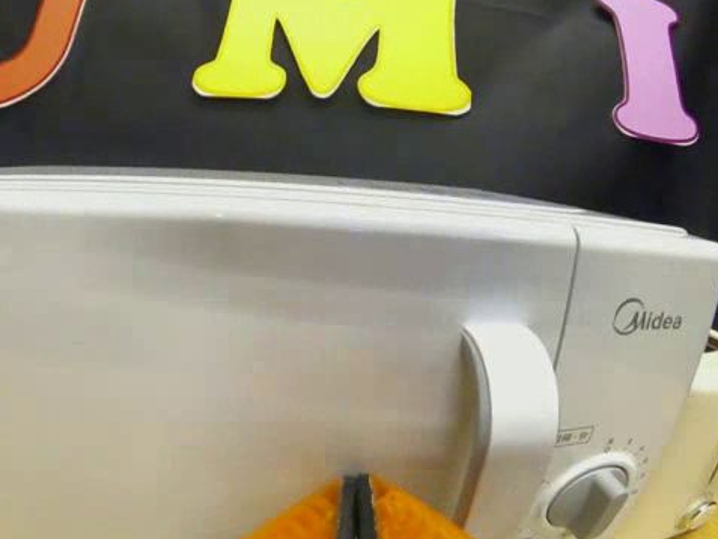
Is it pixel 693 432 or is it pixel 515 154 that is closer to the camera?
pixel 693 432

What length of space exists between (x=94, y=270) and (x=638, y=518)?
32.9 cm

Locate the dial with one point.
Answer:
(587,502)

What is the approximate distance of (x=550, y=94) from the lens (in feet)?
1.83

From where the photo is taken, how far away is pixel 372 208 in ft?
0.38

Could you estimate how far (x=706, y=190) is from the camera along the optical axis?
1.955ft

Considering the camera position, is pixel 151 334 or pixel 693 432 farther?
pixel 693 432

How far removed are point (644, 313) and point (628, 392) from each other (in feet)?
0.10

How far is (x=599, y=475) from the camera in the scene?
0.14 meters

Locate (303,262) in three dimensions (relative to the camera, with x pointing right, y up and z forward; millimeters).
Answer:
(-13, 2, 113)

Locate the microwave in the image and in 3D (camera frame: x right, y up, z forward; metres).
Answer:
[193,372], at (-0.043, -0.030, 0.117)

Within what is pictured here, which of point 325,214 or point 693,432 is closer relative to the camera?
point 325,214

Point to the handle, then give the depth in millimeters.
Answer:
(512, 431), 107 millimeters

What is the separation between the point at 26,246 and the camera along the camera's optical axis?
0.340ft

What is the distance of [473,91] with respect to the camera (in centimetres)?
56.2

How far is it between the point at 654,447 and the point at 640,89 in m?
0.63

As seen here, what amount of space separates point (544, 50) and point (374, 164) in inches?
11.86

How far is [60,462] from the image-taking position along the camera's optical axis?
0.12 metres

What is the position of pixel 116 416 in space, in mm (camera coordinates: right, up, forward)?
(-69, -47, 118)

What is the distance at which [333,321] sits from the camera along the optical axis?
11.8cm
